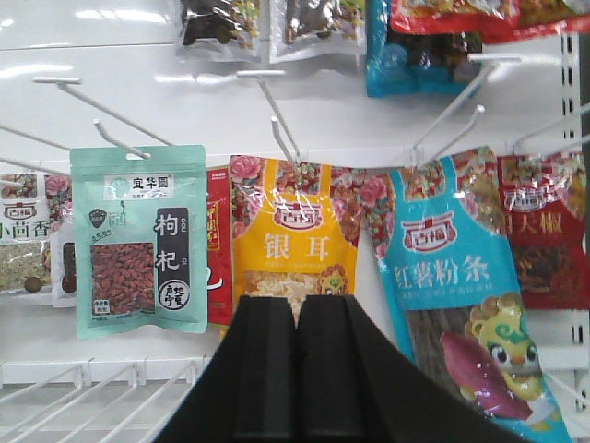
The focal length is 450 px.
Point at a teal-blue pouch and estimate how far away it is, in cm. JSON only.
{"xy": [435, 217], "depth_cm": 58.7}
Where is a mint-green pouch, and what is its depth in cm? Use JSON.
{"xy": [140, 214], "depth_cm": 46.4}
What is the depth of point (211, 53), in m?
0.654
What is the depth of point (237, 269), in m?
0.602
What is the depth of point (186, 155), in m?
0.468
